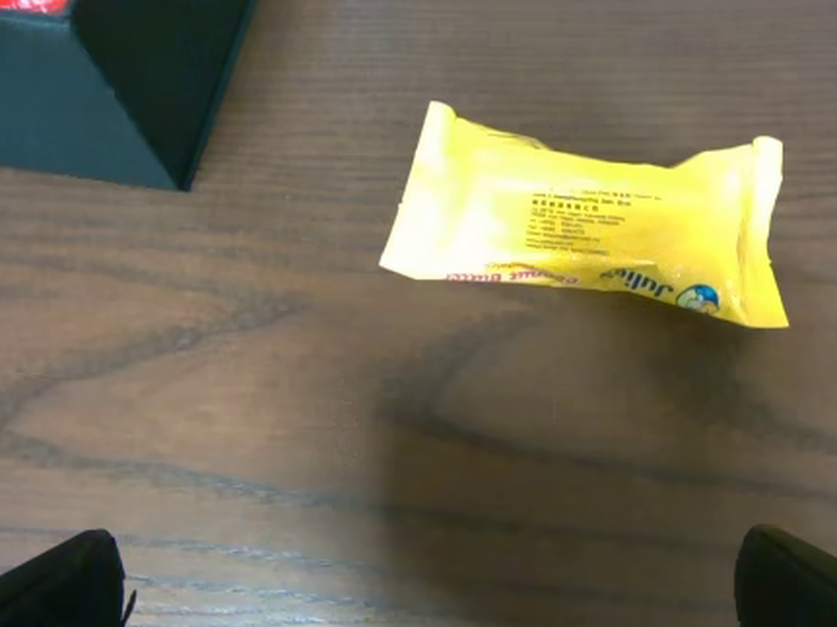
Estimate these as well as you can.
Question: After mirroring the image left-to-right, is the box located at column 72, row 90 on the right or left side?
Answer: right

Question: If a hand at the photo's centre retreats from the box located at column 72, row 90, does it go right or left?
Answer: right

